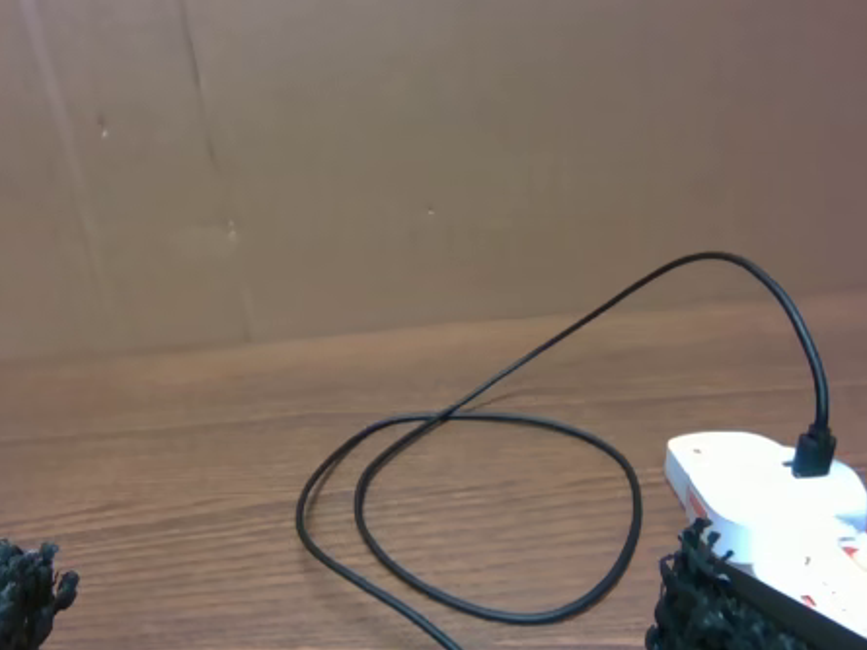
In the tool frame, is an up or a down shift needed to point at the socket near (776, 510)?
down

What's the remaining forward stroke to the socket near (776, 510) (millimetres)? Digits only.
154

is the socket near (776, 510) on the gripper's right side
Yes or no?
yes

